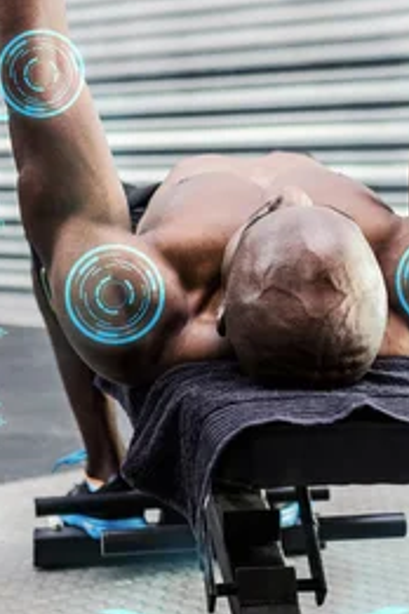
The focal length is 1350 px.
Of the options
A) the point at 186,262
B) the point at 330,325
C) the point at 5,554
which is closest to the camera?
the point at 330,325

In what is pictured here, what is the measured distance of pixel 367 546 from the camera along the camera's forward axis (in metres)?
2.03

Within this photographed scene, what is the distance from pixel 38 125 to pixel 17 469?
1298 millimetres

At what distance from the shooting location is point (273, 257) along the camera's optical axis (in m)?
1.18

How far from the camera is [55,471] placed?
97.1 inches

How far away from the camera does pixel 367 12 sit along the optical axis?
1472mm

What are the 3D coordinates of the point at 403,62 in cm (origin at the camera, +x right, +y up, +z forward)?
(23, 28, 153)

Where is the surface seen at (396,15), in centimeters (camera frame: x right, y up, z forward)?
(21, 33, 149)

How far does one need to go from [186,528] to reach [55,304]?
577mm

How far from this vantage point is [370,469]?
1.12 meters

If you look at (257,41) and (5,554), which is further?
(5,554)

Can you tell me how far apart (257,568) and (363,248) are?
33 cm

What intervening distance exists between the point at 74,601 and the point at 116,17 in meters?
0.74

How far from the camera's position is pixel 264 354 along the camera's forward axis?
120 cm

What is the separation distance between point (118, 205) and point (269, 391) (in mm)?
308

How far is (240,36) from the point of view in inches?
56.6

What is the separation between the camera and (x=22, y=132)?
1.32 m

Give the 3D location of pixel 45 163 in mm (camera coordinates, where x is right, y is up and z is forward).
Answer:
(-157, 142, 1337)

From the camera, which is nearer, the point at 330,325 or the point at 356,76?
the point at 330,325

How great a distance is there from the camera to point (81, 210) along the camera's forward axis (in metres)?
1.36

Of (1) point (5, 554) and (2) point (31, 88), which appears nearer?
(2) point (31, 88)

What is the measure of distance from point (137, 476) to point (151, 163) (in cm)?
46

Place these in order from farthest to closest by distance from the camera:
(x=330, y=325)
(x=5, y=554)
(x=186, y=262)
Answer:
(x=5, y=554) > (x=186, y=262) > (x=330, y=325)
